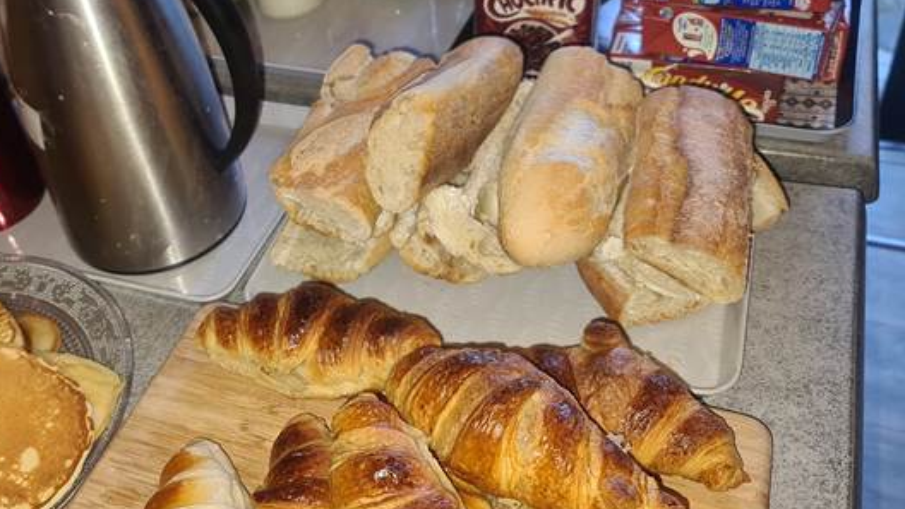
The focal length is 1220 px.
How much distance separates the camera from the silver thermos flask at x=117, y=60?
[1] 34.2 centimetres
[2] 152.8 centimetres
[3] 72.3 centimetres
3
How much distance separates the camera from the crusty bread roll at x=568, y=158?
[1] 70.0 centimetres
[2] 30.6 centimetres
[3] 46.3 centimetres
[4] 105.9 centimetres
1
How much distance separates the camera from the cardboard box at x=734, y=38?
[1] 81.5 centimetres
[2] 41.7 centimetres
1
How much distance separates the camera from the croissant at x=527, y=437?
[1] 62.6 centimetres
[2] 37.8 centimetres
1
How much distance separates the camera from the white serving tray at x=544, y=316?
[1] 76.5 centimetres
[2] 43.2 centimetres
1
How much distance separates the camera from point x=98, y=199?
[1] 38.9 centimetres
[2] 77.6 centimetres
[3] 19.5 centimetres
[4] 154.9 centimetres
2
